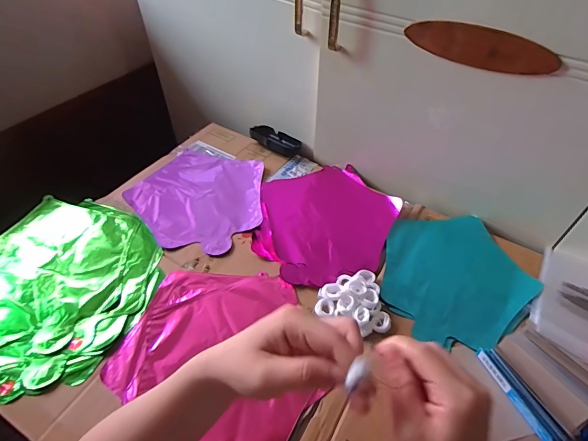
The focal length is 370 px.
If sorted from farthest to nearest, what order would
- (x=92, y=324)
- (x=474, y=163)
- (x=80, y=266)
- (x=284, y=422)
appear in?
(x=474, y=163) → (x=80, y=266) → (x=92, y=324) → (x=284, y=422)

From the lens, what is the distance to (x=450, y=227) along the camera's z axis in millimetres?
627

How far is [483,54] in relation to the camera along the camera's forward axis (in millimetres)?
475

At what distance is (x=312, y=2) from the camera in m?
0.562

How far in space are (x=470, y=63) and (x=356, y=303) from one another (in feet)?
1.191

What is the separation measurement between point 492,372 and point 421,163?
0.368 m

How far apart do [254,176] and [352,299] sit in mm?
317

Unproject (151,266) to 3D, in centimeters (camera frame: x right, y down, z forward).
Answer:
(-21.2, 6.9, 56.9)

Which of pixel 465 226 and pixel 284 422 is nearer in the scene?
pixel 284 422

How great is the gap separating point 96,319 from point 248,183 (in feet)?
1.081

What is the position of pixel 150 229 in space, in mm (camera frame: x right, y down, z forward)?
(-233, 14, 620)

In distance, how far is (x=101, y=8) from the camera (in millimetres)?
910

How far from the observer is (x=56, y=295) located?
0.542 m

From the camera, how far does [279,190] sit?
692mm

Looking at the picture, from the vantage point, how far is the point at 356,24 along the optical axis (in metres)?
0.537

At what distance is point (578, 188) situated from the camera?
0.558 meters

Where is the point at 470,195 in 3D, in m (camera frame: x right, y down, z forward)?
(0.319, -0.045, 0.652)

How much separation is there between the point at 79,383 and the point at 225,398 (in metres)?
0.253

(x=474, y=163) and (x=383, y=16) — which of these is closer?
(x=383, y=16)

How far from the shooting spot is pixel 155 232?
61.3cm

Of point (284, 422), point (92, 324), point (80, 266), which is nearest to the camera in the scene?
point (284, 422)

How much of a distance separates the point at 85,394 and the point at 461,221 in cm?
61.4
